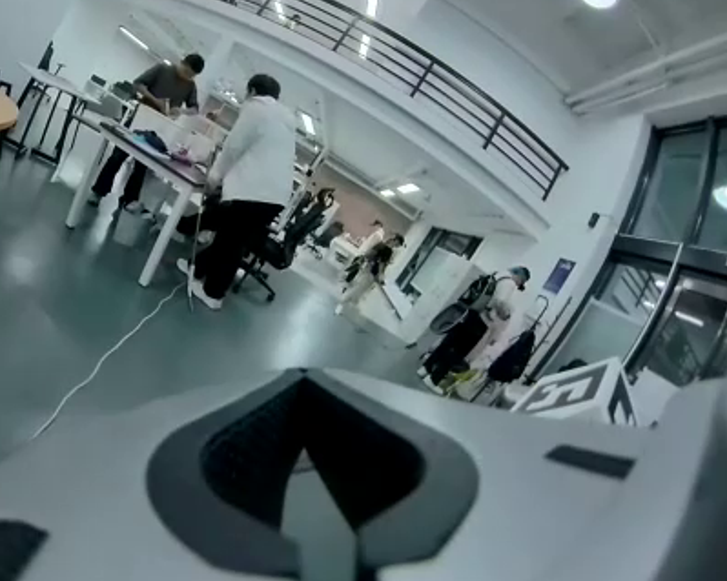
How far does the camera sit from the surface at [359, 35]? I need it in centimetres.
270.6cm or so.
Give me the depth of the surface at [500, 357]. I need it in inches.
Close to 108.6in.
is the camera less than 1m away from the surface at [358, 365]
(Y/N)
N
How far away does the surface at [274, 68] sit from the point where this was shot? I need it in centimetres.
The depth is 306.8cm.
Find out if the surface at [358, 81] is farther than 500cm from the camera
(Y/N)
N
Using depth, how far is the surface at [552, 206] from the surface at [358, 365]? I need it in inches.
It's about 140.6in.
